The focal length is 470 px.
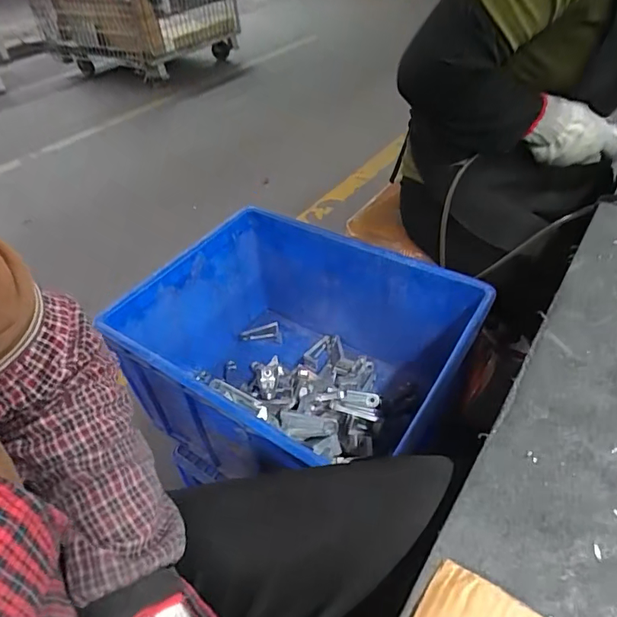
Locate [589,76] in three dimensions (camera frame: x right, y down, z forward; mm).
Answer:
(399, -329, 659)

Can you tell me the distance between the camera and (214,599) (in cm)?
36.1

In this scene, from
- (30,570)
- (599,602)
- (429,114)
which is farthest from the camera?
(429,114)

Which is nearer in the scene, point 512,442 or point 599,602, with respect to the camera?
point 599,602

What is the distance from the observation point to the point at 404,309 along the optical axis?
0.890 meters

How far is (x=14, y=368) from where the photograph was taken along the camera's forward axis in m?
0.304

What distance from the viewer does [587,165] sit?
0.727 m

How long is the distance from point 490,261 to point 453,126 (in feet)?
0.743

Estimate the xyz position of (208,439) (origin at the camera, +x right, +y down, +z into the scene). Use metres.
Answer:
(-0.170, 0.222, 0.792)

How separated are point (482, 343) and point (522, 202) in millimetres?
429

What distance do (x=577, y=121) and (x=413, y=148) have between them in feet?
0.820

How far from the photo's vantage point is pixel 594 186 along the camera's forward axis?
762 millimetres

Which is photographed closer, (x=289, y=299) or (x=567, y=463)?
(x=567, y=463)

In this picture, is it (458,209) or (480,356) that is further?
(480,356)

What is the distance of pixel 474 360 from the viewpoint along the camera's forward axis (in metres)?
1.177

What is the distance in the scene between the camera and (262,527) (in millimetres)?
376

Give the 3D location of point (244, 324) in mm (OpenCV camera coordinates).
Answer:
(-155, 40, 1133)

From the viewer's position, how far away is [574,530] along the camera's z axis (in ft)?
1.006

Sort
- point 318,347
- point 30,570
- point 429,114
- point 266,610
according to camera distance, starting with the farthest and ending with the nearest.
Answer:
1. point 318,347
2. point 429,114
3. point 266,610
4. point 30,570

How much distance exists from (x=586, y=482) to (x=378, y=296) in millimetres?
597

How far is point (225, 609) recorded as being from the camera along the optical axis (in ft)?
1.180

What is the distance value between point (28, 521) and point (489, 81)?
67.2 cm

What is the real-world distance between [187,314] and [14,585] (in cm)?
72.0
